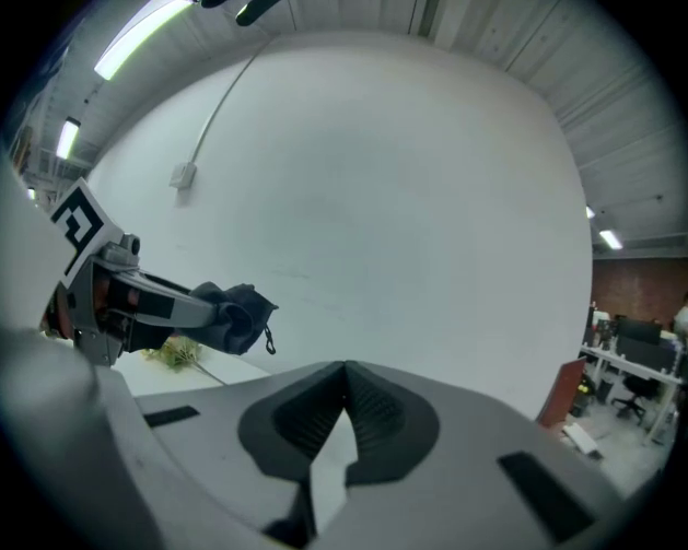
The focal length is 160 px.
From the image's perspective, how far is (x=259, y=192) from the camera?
0.407m

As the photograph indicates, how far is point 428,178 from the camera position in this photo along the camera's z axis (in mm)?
381

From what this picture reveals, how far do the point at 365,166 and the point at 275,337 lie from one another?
512 millimetres

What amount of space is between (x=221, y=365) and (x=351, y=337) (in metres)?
0.363

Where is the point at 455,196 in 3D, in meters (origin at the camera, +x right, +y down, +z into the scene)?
(0.306, -0.219, 0.378)

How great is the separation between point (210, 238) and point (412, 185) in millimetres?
598

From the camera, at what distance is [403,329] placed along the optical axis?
388 millimetres

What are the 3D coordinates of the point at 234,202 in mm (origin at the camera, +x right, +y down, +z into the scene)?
(-320, -212, 411)

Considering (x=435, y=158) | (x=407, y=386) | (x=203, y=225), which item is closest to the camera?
(x=407, y=386)

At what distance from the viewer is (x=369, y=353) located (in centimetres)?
39.2

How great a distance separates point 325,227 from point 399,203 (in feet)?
0.649

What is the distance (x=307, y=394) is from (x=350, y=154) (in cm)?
50.4

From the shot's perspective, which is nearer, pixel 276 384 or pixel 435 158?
pixel 276 384

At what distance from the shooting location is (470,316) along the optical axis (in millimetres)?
378

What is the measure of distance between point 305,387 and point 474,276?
19.11 inches

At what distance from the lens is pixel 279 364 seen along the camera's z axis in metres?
0.401

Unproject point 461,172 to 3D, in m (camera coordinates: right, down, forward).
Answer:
(0.339, -0.302, 0.375)

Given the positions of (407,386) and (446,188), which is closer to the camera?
(407,386)

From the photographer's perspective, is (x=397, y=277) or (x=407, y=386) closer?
(x=407, y=386)

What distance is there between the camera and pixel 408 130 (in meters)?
0.380

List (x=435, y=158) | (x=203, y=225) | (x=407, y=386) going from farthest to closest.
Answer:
(x=203, y=225), (x=435, y=158), (x=407, y=386)

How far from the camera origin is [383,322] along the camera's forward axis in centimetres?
39.1

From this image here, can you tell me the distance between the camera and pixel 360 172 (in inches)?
15.40
